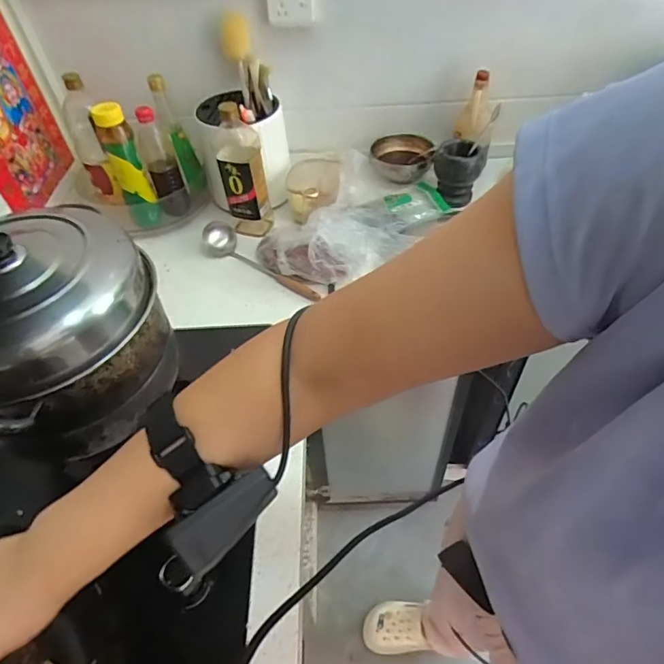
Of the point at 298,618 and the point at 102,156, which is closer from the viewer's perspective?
the point at 298,618

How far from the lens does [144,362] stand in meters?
0.598

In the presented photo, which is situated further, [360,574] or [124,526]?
[360,574]

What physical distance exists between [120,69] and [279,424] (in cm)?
105.9

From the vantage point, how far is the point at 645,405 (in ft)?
0.675

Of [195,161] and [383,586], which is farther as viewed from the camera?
[383,586]

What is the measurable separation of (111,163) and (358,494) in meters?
1.051

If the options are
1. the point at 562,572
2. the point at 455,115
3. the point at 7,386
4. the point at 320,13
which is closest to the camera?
the point at 562,572

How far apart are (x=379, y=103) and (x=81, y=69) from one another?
660 millimetres

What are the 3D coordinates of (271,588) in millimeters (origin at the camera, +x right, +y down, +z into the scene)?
(-76, 324, 602)

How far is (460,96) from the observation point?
1.046 metres

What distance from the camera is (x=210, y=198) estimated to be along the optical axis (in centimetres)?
108.4

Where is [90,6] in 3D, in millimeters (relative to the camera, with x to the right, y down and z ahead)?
(-461, -622, 913)

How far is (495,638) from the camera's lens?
0.409 meters

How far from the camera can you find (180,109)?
1.149m

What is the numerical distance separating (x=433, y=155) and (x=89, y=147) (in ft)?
2.424

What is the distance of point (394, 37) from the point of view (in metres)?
1.037

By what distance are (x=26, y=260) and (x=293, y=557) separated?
48.2 centimetres

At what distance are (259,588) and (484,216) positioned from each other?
21.79 inches

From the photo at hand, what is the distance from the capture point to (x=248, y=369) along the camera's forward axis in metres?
0.322

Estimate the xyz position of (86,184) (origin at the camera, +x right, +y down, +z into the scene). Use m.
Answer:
(-0.535, -0.320, 1.039)

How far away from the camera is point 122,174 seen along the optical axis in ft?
3.112

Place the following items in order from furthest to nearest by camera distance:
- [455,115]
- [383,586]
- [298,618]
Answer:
[383,586] → [455,115] → [298,618]
